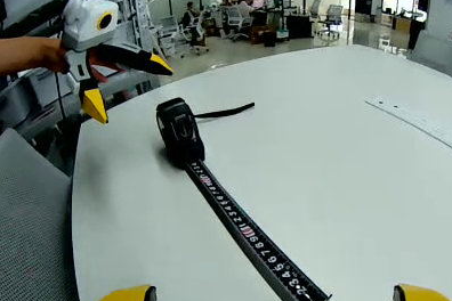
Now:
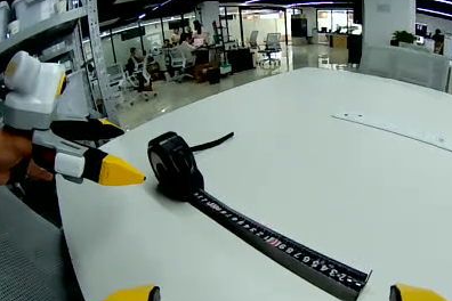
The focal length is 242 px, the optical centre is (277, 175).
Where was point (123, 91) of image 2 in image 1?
[175, 43]
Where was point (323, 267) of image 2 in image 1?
[286, 273]
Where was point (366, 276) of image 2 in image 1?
[326, 298]
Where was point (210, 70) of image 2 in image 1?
[266, 32]
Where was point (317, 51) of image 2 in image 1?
[379, 31]
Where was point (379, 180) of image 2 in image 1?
[392, 187]
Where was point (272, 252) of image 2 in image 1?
[243, 243]
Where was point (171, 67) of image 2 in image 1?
[227, 25]
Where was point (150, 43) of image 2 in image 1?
[208, 0]
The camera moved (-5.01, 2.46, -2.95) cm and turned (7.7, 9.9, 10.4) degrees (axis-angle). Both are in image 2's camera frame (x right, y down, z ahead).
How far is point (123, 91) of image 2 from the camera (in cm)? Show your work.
In image 1: (175, 43)
Lens distortion: too large to triangulate
Depth ≈ 370.2 cm
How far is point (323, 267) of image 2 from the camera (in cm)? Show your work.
In image 1: (286, 273)
Lens distortion: too large to triangulate
Depth ≈ 21.0 cm
